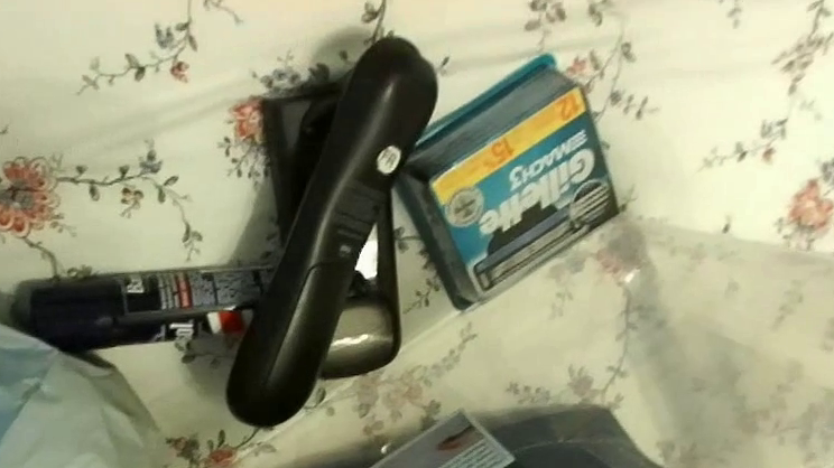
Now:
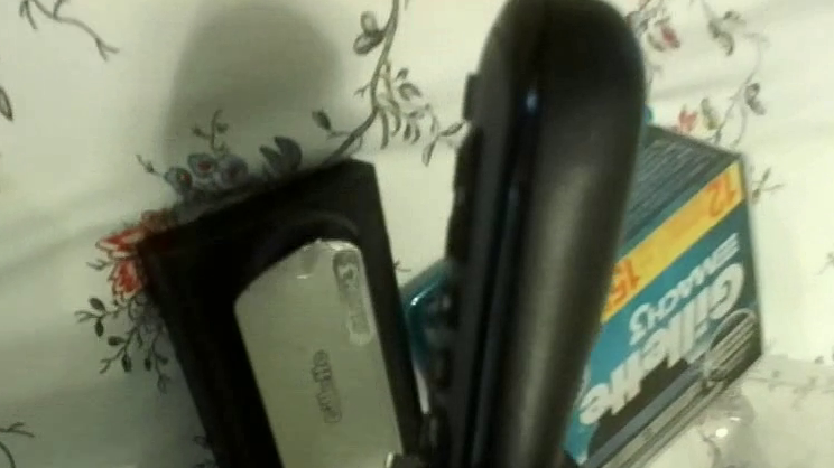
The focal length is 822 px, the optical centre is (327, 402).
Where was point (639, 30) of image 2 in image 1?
[540, 11]
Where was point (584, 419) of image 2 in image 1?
[483, 230]
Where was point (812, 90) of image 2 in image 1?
[672, 48]
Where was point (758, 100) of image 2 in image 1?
[630, 53]
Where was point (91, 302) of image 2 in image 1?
[224, 139]
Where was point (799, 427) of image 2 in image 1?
[691, 282]
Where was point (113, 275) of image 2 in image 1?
[235, 127]
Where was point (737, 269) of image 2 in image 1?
[587, 153]
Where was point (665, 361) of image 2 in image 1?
[538, 204]
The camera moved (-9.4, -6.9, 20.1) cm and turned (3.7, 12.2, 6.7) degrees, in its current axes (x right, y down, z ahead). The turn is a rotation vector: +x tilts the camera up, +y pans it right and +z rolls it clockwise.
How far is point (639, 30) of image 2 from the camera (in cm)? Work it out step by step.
In image 1: (540, 11)
Lens distortion: small
Corrected for the turn = (540, 11) rotated by (-3.7, -12.2, -6.7) degrees = (316, 72)
Disparity in x = 316 - 639 = -323 px
Pixels from centre = 316 - 327 = -11 px
Depth = (focal length * move right - pixels from centre * move ahead) / disparity = (822 * (-9.4) - (-11) * 20.1) / (-323) = (-7726.8 - (-221.1)) / (-323) = -7505.7 / (-323) = 23.2 cm
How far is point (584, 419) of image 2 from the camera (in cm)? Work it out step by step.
In image 1: (483, 230)
Lens distortion: small
Corrected for the turn = (483, 230) rotated by (-3.7, -12.2, -6.7) degrees = (288, 281)
Disparity in x = 288 - 584 = -296 px
Pixels from centre = 288 - 327 = -39 px
Depth = (focal length * move right - pixels from centre * move ahead) / disparity = (822 * (-9.4) - (-39) * 20.1) / (-296) = (-7726.8 - (-783.9)) / (-296) = -6942.9 / (-296) = 23.5 cm
